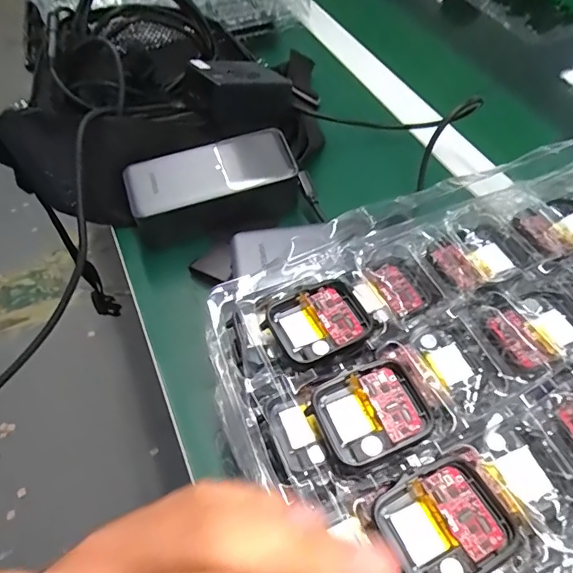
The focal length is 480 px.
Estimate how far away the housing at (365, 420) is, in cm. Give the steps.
Edges: (323, 435), (417, 391)
True span: about 4.3 cm
Apparent span = sqrt((417 - 323)^2 + (435 - 391)^2) = 104 px
Depth = focal length * true span / apparent span = 480 * 4.3 / 104 = 19.8 cm
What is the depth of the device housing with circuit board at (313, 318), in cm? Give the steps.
Edges: (277, 342), (359, 302)
True span: about 4.3 cm
Apparent span = sqrt((359 - 277)^2 + (342 - 302)^2) = 91 px
Depth = focal length * true span / apparent span = 480 * 4.3 / 91 = 22.7 cm
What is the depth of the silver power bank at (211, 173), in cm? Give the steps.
Edges: (127, 195), (291, 151)
True span: about 13.3 cm
Apparent span = sqrt((291 - 127)^2 + (195 - 151)^2) = 170 px
Depth = focal length * true span / apparent span = 480 * 13.3 / 170 = 37.6 cm
